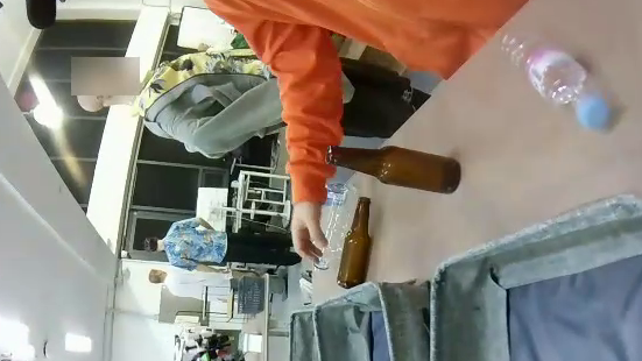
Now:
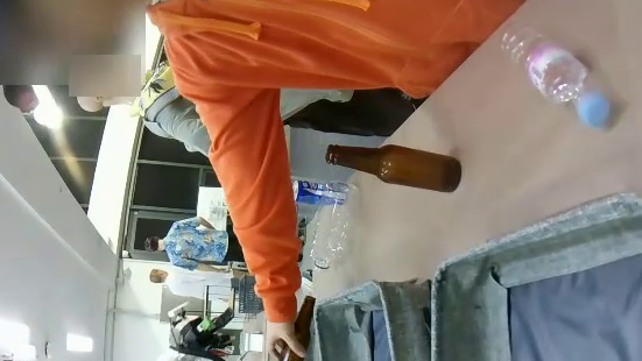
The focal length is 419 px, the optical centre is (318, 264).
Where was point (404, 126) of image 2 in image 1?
[404, 128]
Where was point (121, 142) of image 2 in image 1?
[121, 142]
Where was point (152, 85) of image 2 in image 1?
[152, 85]
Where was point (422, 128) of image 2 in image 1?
[422, 130]
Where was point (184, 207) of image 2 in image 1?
[183, 208]
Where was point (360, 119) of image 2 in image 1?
[361, 120]
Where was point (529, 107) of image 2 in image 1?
[529, 109]
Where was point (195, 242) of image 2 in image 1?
[194, 243]
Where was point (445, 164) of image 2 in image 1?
[445, 166]
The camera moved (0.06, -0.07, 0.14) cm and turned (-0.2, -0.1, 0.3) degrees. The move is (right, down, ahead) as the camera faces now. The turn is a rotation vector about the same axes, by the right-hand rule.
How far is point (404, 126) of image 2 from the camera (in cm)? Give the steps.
Match in image 1: (404, 128)
Lens distortion: too large to triangulate
Estimated depth ≈ 74.5 cm
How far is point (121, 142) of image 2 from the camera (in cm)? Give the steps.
Match in image 1: (121, 142)
Lens distortion: too large to triangulate
Estimated depth ≈ 555.4 cm
